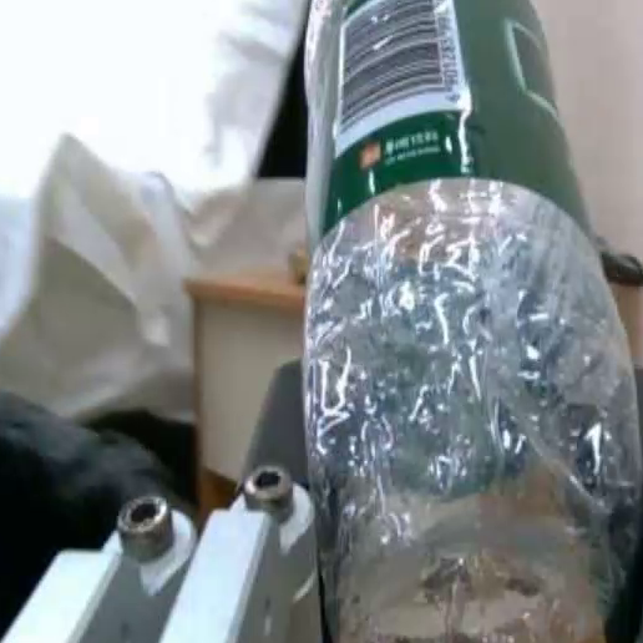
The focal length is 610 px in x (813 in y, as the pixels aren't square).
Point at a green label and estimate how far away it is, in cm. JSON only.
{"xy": [461, 121], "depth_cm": 10.7}
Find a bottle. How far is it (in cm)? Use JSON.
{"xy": [474, 411], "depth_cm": 8.6}
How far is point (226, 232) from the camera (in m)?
0.782
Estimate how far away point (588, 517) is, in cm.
8.8
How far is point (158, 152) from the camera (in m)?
0.772
